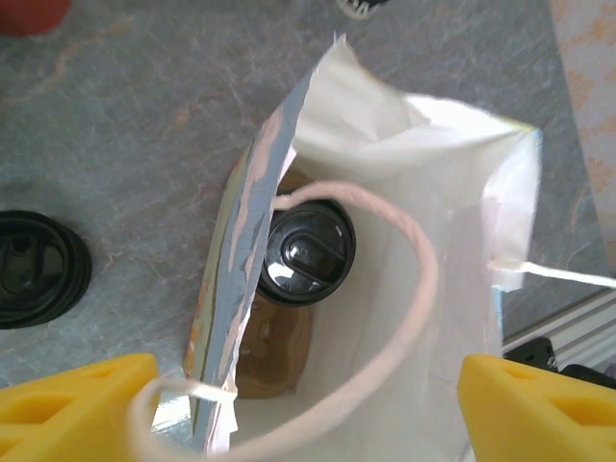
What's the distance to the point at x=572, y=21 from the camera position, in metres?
About 0.586 metres.
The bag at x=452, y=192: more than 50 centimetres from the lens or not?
no
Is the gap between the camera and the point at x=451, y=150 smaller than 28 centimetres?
yes
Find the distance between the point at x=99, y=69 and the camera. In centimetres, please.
Its depth is about 35.6 centimetres.
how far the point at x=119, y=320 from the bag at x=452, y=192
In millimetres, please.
Approximately 313 millimetres.
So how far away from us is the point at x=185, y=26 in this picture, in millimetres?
Roughly 383 millimetres from the viewpoint.
